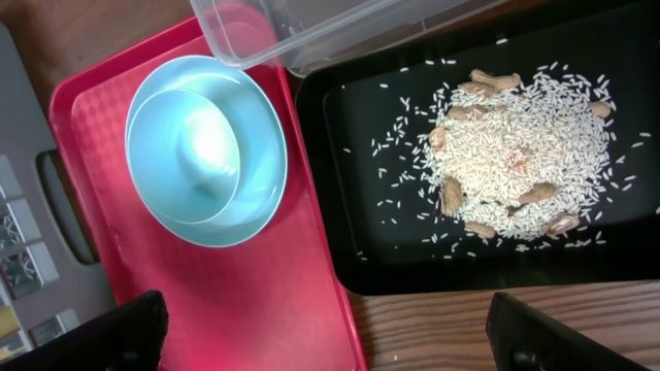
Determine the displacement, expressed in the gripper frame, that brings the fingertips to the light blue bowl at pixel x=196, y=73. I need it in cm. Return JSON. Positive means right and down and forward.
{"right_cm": -12.4, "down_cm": -3.6, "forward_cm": 25.6}
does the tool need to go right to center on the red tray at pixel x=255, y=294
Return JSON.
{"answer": false}
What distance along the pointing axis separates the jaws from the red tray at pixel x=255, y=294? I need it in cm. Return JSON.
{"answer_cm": 20.7}
